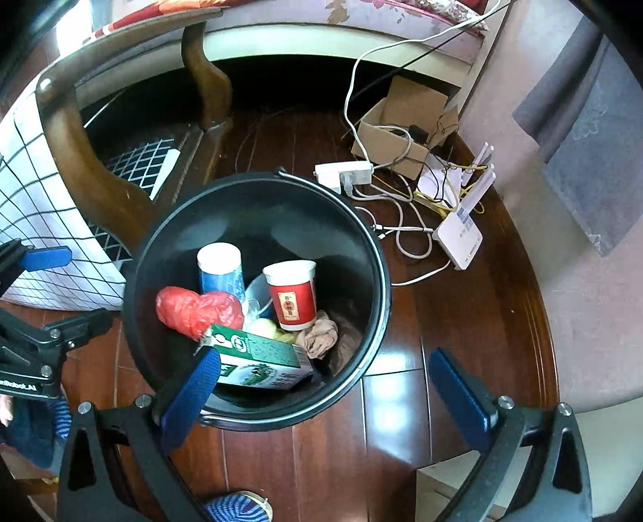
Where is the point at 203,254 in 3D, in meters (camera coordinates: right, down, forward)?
(-0.142, -0.027, 0.265)

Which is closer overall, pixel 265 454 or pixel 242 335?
pixel 242 335

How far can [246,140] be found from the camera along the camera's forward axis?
25.37 inches

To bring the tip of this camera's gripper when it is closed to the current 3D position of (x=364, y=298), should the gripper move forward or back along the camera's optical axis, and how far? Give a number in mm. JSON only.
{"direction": "forward", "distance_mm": 105}

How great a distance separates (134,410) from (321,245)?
257 mm

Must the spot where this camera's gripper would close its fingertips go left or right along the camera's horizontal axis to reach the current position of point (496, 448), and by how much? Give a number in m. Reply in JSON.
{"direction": "right", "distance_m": 0.046}

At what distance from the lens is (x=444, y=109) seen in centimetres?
61.9

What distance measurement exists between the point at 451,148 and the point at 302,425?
92.4cm

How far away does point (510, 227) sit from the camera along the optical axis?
519mm

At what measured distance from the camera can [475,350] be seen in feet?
1.414

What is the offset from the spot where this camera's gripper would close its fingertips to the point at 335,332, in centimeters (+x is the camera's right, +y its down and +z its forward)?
(1.2, 3.2, 17.3)

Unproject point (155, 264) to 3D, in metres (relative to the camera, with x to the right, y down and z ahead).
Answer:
(-0.172, -0.013, 0.208)

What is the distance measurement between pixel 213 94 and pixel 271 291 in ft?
1.751

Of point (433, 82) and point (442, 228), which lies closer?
point (442, 228)

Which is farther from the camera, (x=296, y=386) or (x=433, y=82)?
(x=433, y=82)

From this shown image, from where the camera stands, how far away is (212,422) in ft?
0.440

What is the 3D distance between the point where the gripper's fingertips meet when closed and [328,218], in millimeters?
158

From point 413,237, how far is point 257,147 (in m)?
0.502

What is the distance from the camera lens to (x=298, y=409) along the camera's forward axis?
0.150 m

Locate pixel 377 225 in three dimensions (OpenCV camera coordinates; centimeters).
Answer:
(11.7, -11.6, 53.0)

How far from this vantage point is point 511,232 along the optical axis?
0.513 m

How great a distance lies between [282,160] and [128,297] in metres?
0.560

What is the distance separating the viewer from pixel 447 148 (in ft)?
2.302

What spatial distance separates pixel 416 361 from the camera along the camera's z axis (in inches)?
16.32

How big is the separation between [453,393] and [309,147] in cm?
71.1

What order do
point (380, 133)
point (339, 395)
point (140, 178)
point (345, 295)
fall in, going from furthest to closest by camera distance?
point (380, 133) > point (140, 178) > point (345, 295) > point (339, 395)

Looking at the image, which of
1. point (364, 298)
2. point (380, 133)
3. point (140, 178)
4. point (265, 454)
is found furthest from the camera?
point (380, 133)
